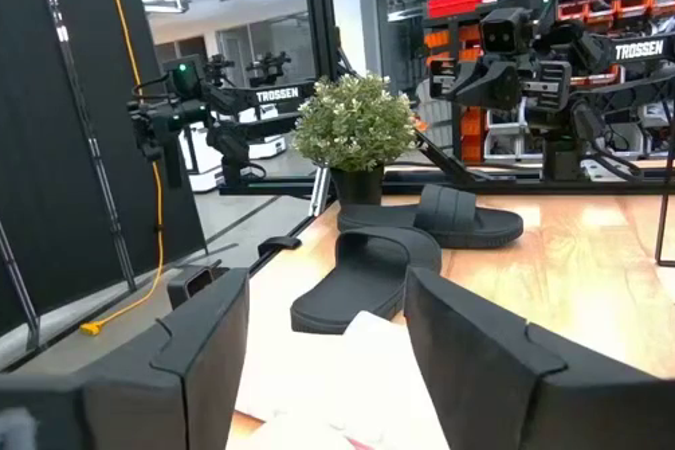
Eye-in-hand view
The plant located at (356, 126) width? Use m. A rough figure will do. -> Roughly 0.17 m.
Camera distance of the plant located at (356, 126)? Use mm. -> Roughly 594 mm.
